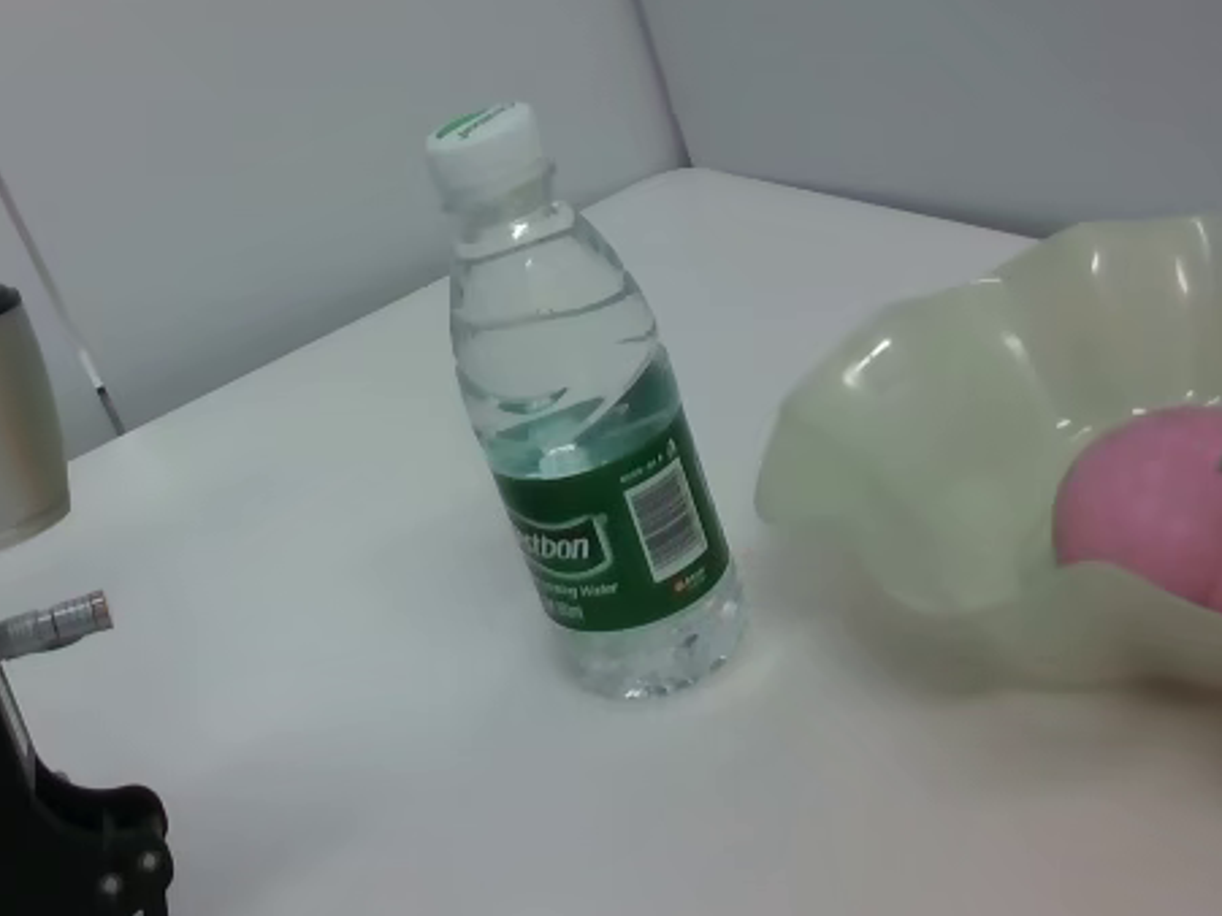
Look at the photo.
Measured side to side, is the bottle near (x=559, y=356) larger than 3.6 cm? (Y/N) Y
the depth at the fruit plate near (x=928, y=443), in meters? Approximately 0.519 m
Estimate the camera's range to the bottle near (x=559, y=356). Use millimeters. Approximately 451 mm
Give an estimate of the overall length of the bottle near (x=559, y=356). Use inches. Approximately 7.2 in
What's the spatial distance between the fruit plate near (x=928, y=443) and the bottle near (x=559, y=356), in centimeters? Approximately 14.1 cm
